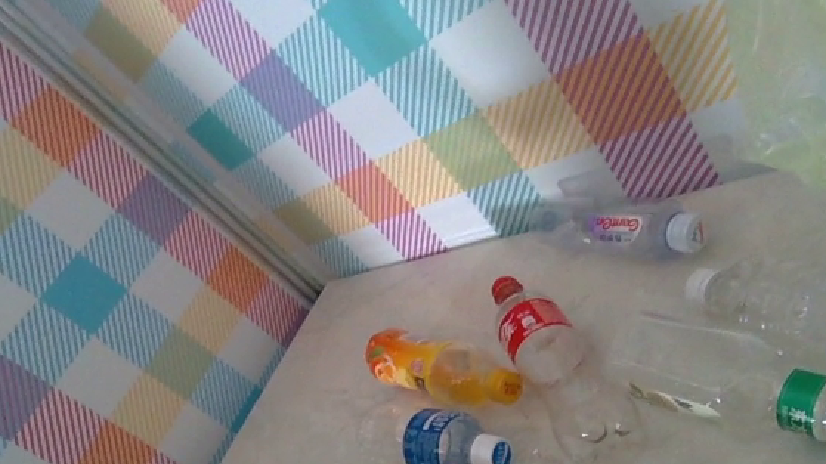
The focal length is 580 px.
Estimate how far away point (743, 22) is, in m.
0.247
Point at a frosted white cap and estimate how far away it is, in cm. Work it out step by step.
Pixel: (686, 229)
Endpoints: (684, 212), (684, 253)
Size in the image = 253 - 212 = 41 px
Real size ≈ 3.5 cm
Distance = focal length * real size / size in the image = 580 * 3.5 / 41 = 49.5 cm
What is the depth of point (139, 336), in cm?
88.1
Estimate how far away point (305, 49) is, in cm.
63.7
